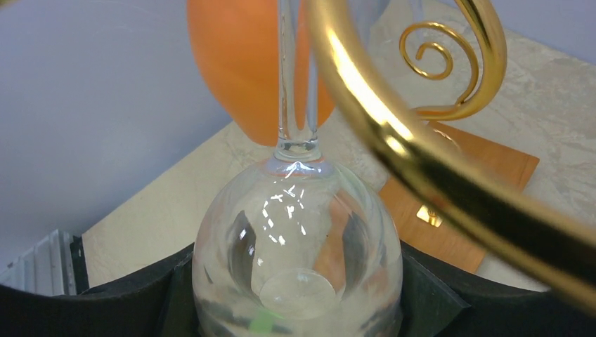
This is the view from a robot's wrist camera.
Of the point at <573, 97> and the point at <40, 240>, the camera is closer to the point at <573, 97>.
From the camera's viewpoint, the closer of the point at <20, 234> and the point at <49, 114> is the point at <49, 114>.
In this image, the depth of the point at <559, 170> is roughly 13 in.
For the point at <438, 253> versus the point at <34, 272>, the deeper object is the point at <34, 272>.
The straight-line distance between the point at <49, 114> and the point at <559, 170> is 24 in.
